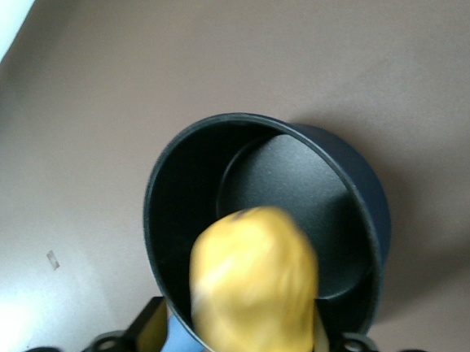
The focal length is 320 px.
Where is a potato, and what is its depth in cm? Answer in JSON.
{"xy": [252, 302], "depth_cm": 14.6}
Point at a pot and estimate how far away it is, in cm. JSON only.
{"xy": [326, 187], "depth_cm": 24.1}
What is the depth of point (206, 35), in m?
0.281
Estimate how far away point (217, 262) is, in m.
0.152
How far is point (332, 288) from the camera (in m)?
0.248
